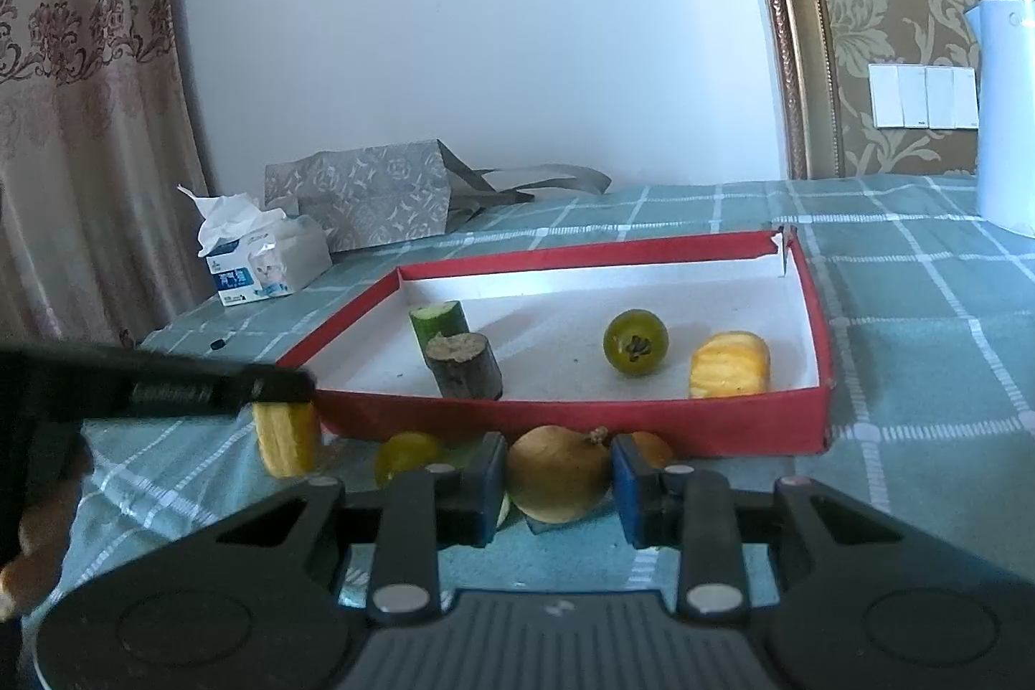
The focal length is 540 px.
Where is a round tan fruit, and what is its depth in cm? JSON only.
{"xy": [556, 470], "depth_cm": 12.8}
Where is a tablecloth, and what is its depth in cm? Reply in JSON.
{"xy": [969, 377], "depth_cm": 21.7}
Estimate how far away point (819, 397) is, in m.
0.190
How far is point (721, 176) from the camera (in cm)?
79.5
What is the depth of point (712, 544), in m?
0.069
